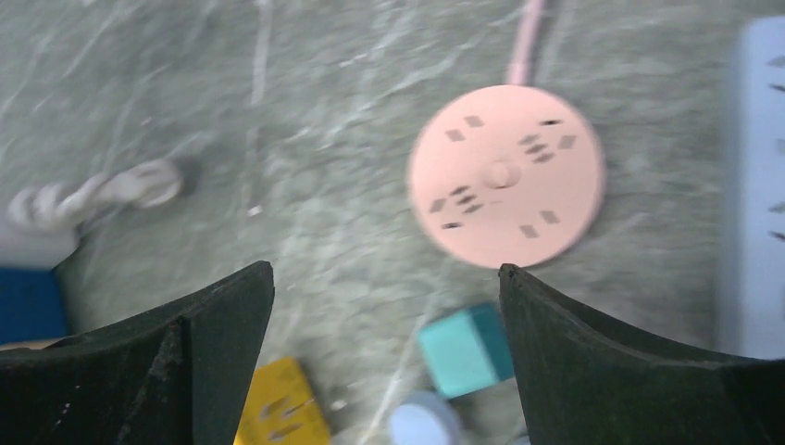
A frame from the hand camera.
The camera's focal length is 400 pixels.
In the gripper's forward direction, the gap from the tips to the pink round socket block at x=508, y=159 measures 8 cm.
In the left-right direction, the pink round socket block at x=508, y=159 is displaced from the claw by 6 cm to the right.
